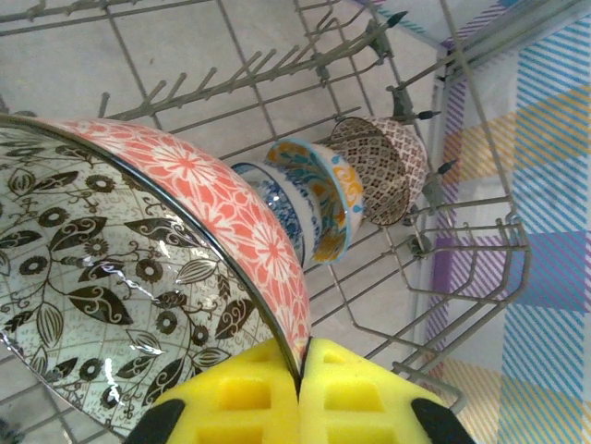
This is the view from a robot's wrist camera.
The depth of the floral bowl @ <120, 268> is 145 millimeters.
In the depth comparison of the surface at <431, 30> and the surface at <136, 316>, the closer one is the surface at <136, 316>.
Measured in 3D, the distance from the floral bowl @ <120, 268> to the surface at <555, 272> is 459 millimeters.
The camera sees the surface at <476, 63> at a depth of 565 millimeters.
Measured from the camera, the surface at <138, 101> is 370 millimeters away.
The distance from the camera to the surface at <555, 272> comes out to 412 millimeters.
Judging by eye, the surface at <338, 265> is 446 millimeters from the camera.
